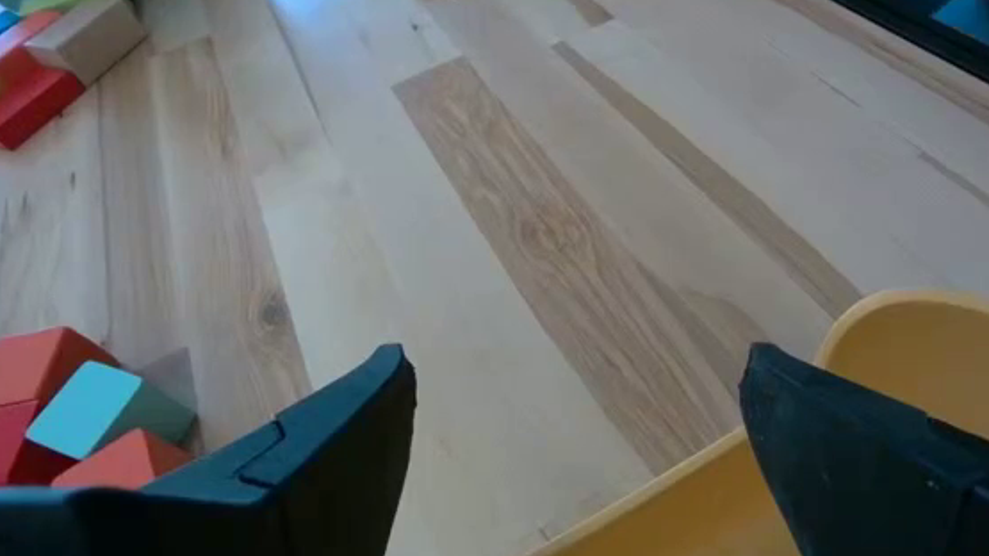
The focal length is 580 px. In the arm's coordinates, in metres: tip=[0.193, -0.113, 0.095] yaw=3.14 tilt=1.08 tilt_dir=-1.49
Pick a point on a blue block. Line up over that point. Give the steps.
Blue block: pixel (109, 403)
Where the gripper would land: (601, 529)
Gap right in the image ≈ -0.160 m
Gap up in the image ≈ 0.037 m
Image right, in the arm's axes = (cos(yaw), sin(yaw)) = (cos(3.14), sin(3.14)) = (-1.000, 0.002)
Image up, in the arm's axes = (-sin(yaw), cos(yaw)) = (-0.002, -1.000)
Move = gap right × image right + gap up × image up = -0.160 × (-1.000, 0.002) + 0.037 × (-0.002, -1.000) = (0.160, -0.037) m
Target = tip + move = (0.193, -0.113) + (0.160, -0.037) = (0.353, -0.150) m
Distance to move = √(0.160² + (-0.037)²) = 0.164 m
Already lined up (within 0.02 m)? 0.164 ≥ 0.02, so no
